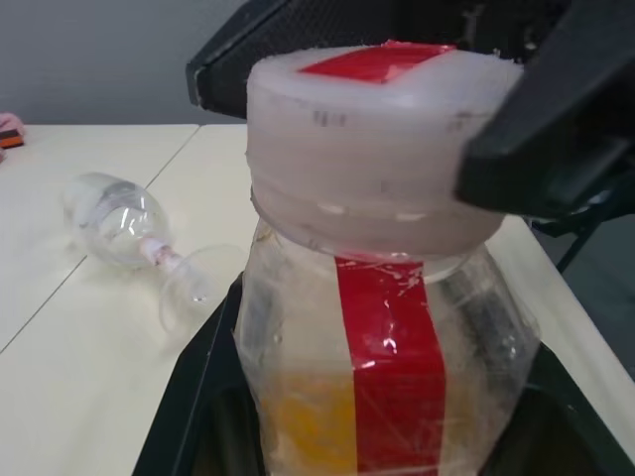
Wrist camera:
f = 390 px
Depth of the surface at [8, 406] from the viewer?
0.23 m.
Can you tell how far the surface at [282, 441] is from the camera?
0.06 m.
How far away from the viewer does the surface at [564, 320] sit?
0.28 m.
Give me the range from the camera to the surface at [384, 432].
0.06 m.
